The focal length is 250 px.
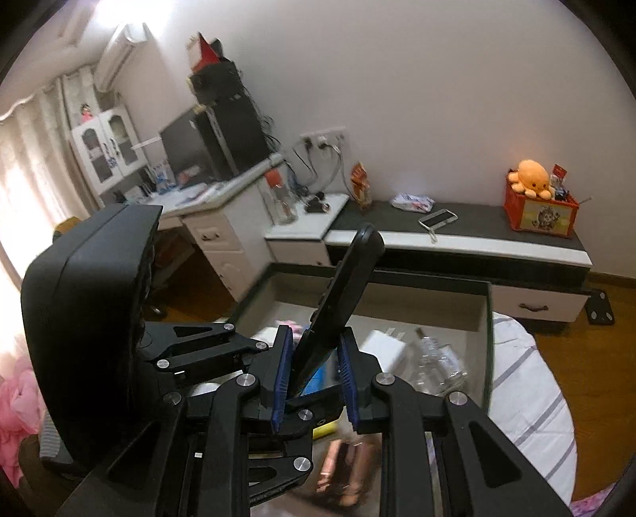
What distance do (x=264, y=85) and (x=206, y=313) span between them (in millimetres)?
1415

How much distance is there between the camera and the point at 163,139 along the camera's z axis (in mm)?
1234

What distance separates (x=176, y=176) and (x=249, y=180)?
104.5cm

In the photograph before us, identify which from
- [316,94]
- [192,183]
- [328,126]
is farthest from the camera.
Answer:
[192,183]

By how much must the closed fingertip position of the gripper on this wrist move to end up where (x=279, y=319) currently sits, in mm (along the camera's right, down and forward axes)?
(-47, 26, 193)

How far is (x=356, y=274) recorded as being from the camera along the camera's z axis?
4.10 inches

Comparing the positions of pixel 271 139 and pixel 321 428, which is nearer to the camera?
pixel 321 428

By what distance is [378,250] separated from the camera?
0.105 metres

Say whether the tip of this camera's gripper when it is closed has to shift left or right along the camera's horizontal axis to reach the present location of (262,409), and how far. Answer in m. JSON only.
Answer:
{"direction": "left", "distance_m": 0.018}

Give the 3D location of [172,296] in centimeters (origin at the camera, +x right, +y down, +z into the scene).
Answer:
(-117.7, 20.4, 179.8)

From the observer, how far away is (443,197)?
39.55 inches

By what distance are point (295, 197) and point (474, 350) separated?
1.194 metres

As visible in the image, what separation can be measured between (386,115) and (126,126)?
2.154 metres

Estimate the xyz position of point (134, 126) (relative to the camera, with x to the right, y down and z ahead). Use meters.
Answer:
(-1.611, -1.315, 1.463)

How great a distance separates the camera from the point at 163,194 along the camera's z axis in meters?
1.665

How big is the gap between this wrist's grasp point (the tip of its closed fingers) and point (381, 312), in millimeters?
172

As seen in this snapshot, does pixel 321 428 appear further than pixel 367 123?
No

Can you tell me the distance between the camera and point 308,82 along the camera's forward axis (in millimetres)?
877

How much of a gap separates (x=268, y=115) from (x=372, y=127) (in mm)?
547

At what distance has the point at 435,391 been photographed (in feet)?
0.630

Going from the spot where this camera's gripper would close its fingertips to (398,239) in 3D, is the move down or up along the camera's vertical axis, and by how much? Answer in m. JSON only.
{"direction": "up", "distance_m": 0.161}

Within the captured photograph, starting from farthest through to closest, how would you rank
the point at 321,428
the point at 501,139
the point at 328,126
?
the point at 328,126 > the point at 501,139 > the point at 321,428

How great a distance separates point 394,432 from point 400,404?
0.013 metres

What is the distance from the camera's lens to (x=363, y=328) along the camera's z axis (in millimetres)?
273

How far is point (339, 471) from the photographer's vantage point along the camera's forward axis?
131 millimetres

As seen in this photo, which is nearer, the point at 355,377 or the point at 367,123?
the point at 355,377

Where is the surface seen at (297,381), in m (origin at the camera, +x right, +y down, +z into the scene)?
(-0.008, 0.054, 0.113)
